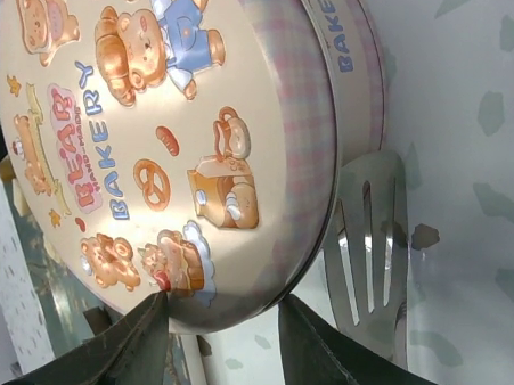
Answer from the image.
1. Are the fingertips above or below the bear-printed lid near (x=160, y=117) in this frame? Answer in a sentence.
In the frame, the fingertips are below the bear-printed lid near (x=160, y=117).
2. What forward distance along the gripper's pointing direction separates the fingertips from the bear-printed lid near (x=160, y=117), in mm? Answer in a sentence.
Counting only the direction the gripper points, the bear-printed lid near (x=160, y=117) is ahead of the jaw tips by 24 mm.
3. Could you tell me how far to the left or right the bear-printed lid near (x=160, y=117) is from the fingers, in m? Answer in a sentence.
Taken left-right from the claw, the bear-printed lid near (x=160, y=117) is located 0.017 m left.
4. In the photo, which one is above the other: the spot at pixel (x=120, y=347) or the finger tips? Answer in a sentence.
The finger tips appear above the spot at pixel (x=120, y=347) in the photo.
